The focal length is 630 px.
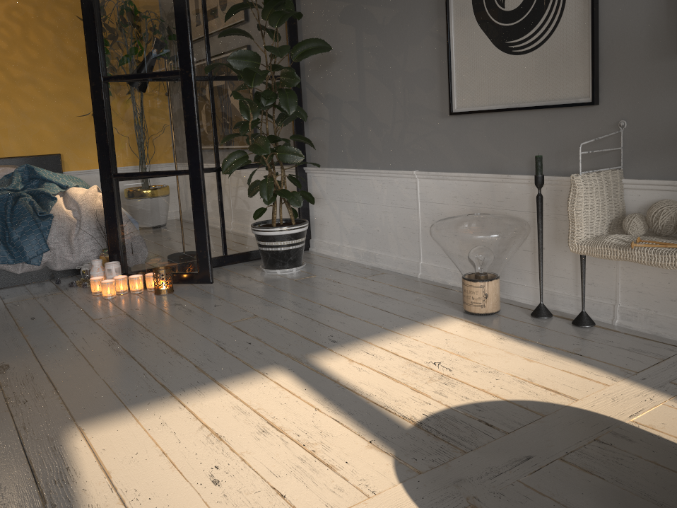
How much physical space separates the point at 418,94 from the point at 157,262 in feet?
5.86

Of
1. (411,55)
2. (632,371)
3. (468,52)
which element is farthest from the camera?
(411,55)

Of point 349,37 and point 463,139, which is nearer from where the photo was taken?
point 463,139

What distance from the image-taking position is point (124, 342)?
107 inches

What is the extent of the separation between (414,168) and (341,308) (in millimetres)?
936

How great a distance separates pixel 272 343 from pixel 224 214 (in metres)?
1.69

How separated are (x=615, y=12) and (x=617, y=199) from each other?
72 cm

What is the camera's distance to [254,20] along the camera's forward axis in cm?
401

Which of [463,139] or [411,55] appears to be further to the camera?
[411,55]

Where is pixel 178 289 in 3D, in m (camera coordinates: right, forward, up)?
(-0.92, 3.59, -0.20)

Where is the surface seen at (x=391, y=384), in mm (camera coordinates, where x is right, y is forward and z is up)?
(178, 2125, -433)

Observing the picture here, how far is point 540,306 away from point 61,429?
191cm

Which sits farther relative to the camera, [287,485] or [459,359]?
[459,359]

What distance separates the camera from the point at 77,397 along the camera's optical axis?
85.6 inches

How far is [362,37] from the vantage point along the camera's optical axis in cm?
363

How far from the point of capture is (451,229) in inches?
104

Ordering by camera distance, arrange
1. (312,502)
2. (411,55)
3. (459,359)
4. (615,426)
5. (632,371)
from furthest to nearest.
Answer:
(411,55) → (459,359) → (632,371) → (615,426) → (312,502)

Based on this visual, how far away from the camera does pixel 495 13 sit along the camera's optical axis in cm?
277

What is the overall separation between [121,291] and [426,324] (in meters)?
1.79

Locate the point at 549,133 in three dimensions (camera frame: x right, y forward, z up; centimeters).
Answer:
(91, 268, 52)

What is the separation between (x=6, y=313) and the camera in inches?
130

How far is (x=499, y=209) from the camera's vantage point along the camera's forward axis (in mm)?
2989

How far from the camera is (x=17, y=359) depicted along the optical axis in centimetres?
259
